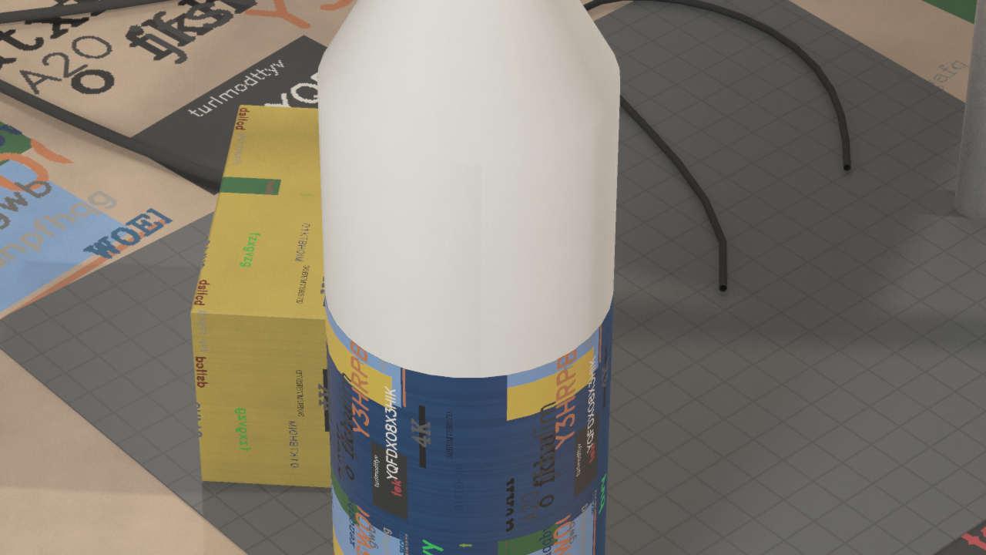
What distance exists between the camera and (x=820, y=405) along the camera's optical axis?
1201 mm

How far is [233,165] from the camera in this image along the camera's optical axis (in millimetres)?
1184

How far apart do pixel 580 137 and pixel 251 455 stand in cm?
26.8

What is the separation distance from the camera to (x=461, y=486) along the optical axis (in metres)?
0.997

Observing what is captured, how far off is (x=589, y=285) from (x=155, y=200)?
0.365 metres

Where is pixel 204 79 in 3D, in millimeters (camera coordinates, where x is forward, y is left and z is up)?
(1364, 119, 82)

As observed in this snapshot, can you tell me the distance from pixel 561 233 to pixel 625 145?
0.382 metres

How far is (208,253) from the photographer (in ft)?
3.752

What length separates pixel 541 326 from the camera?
38.04 inches

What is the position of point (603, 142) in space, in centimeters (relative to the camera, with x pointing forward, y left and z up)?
(94.7, -3.2, 3.9)

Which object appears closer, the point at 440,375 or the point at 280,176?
the point at 440,375

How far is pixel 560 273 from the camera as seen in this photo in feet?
3.144

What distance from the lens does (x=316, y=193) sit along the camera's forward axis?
3.841 ft

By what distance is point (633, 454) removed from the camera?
117.9 centimetres

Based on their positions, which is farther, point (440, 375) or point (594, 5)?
point (594, 5)

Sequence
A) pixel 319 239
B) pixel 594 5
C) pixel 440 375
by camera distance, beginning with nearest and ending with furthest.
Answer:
pixel 440 375
pixel 319 239
pixel 594 5

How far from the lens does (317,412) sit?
3.748 feet

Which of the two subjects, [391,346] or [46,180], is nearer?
[391,346]

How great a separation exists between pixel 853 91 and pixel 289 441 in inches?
12.97

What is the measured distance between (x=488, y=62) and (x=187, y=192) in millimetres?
403

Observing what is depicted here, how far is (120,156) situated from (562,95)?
16.82 inches

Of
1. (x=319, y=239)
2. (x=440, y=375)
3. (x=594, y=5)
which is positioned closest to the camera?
(x=440, y=375)

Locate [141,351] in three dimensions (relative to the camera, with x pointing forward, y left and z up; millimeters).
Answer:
(1224, 130, -27)
